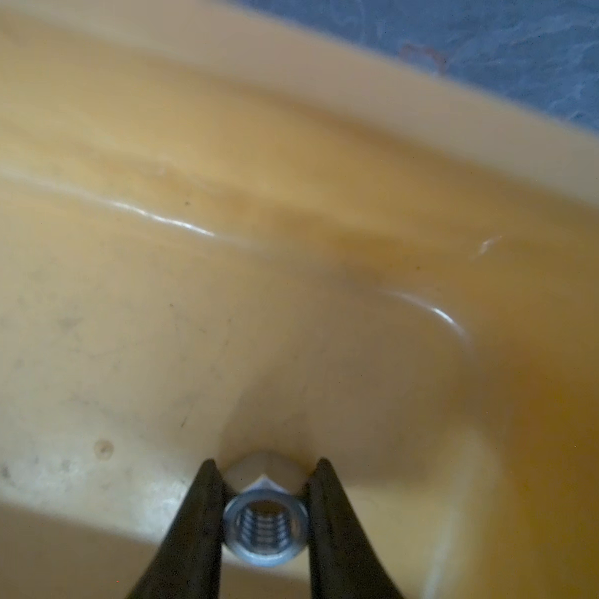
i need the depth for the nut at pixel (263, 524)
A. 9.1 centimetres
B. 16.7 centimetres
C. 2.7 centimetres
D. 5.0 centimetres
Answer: A.
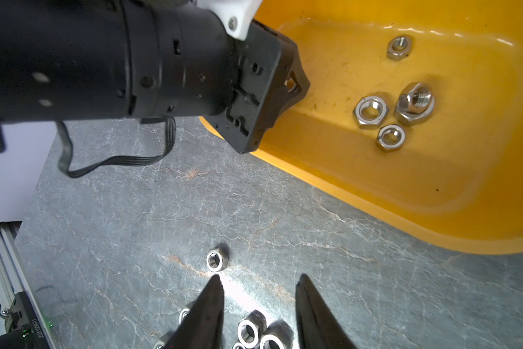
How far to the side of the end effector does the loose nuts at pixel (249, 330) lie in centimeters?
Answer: left 0.8 centimetres
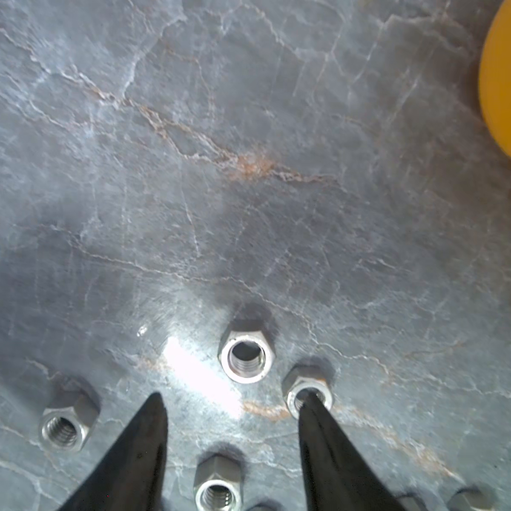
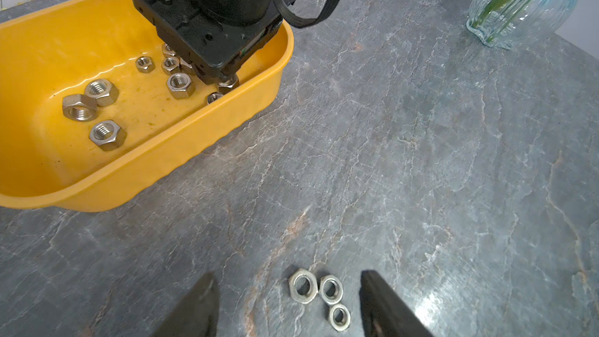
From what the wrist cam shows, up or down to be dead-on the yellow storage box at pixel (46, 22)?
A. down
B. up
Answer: B.
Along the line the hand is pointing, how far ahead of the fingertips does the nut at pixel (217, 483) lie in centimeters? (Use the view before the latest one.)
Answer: 1.9 centimetres
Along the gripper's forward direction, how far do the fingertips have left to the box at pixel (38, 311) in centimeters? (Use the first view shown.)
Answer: 1.6 centimetres
